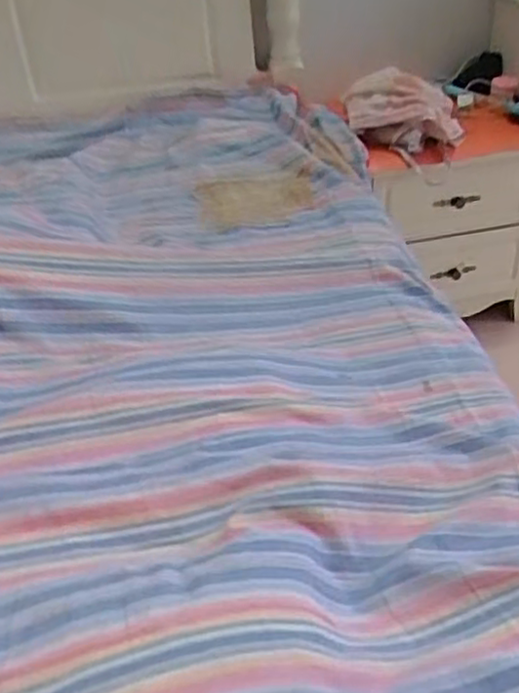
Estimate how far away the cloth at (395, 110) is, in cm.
156.8
